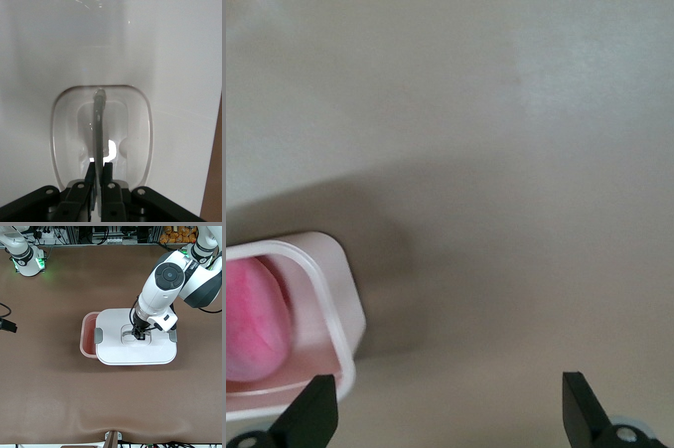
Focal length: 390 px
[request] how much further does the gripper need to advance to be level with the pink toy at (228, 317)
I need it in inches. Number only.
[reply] 12.7
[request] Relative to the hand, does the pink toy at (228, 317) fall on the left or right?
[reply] left
